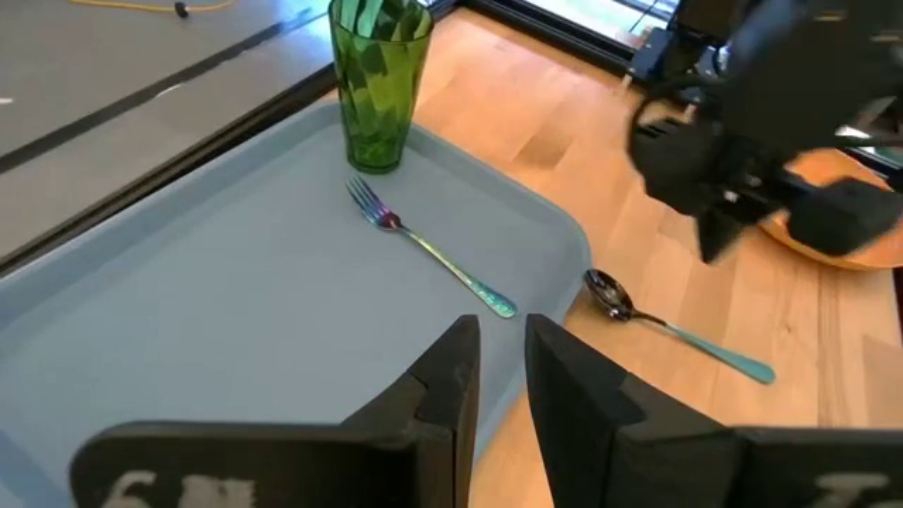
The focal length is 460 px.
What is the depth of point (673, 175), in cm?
31.3
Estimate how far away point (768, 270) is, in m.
0.533
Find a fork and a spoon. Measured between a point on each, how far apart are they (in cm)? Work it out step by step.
Fork: pixel (381, 216), depth ~ 45.9 cm
Spoon: pixel (613, 298), depth ~ 43.8 cm
Offset in the image plane ~ 23.9 cm
Depth offset = 45.9 - 43.8 = 2.1 cm
Total distance = sqrt(offset in the image plane**2 + depth offset**2) = sqrt(23.9**2 + 2.1**2) = 24.0 cm
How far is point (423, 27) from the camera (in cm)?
42.6
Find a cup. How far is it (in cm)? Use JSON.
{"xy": [377, 54], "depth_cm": 40.0}
